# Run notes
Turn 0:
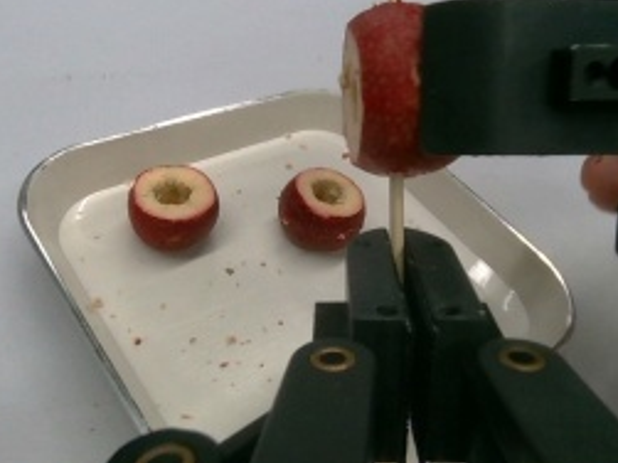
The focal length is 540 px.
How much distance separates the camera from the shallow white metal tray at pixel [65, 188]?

The depth is 18.6 cm.

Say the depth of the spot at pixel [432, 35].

The spot at pixel [432, 35] sits about 8.3 cm away.

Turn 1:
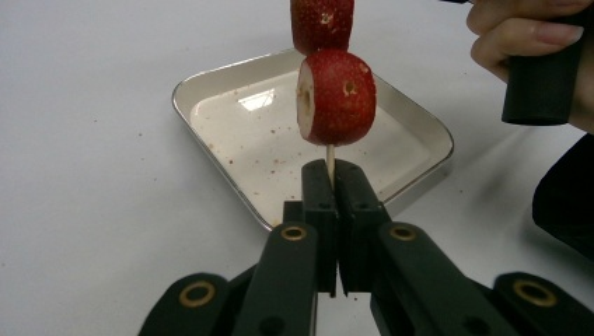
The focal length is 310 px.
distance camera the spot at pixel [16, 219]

The depth is 14.8 cm.

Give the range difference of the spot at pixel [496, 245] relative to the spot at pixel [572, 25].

My estimate is 5.7 cm.

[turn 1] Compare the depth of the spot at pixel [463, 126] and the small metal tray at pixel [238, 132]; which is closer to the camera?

The small metal tray at pixel [238, 132] is closer to the camera.

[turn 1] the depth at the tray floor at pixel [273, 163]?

Maybe 18.9 cm.

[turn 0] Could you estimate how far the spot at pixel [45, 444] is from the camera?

13.9 cm, roughly.

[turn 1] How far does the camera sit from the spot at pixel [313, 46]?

That's 9.6 cm.

